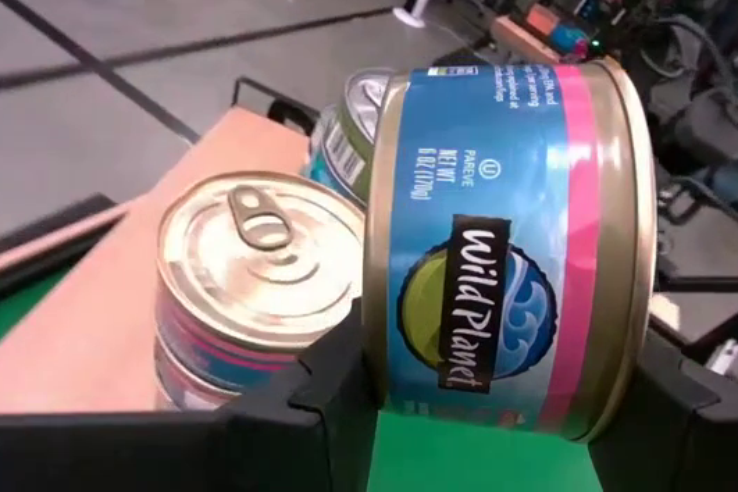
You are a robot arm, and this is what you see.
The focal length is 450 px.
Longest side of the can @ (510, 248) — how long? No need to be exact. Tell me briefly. 8 cm, roughly.
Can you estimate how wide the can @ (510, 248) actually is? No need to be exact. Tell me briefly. Just about 5 cm.
